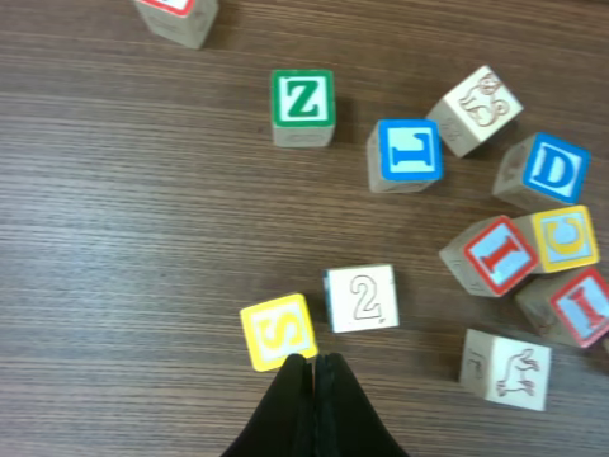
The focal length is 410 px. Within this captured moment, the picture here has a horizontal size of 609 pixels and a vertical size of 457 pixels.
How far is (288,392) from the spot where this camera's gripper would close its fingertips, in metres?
0.024

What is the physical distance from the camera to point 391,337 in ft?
0.715

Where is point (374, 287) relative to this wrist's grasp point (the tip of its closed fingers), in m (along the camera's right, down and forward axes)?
(0.031, -0.006, 0.096)

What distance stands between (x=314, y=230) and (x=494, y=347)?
106 millimetres

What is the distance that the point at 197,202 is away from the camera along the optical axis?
0.737 ft

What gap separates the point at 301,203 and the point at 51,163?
137 millimetres

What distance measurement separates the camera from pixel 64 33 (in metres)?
0.235

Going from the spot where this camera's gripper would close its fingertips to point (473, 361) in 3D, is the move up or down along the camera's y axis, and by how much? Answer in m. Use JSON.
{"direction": "down", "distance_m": 0.033}

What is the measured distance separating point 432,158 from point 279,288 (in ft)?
0.336

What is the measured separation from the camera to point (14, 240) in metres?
0.220

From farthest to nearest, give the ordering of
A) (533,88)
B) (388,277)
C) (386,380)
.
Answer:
(533,88), (386,380), (388,277)

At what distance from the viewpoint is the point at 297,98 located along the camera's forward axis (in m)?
0.201

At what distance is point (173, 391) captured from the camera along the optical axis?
0.212 meters

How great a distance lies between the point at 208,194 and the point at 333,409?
0.175 meters

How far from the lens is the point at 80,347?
21.4 cm

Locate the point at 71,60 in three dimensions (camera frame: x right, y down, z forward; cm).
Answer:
(-13.0, -9.4, 23.3)

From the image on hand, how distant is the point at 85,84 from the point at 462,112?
0.668 feet

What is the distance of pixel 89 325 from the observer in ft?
0.707

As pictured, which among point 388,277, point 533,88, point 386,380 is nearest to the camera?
point 388,277

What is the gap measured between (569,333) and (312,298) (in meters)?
0.126

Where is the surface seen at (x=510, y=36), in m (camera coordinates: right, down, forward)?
(0.124, -0.115, 0.241)

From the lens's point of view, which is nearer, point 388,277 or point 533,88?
point 388,277

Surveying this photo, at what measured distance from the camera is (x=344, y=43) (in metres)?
0.238

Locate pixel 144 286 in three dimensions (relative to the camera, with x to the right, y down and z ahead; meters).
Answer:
(-0.084, 0.030, 0.219)

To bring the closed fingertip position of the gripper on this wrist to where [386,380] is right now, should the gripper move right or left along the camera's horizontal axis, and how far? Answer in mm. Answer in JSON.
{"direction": "right", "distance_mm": 41}

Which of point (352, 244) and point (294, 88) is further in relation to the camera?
point (352, 244)
